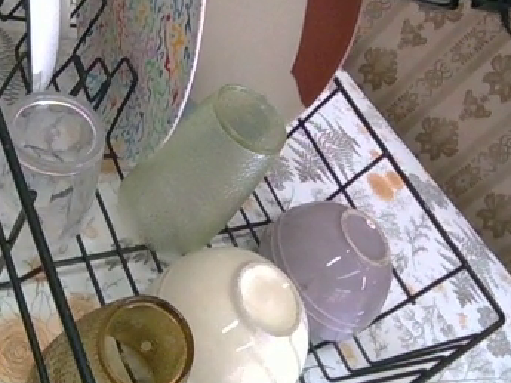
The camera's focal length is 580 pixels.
Pulling the small brown cup at x=123, y=355 to centre it in the picture: is the trailing edge its right or left side?
left
If the robot was trying to centre the small brown cup at x=123, y=355, did its aim overshoot to the right?
yes
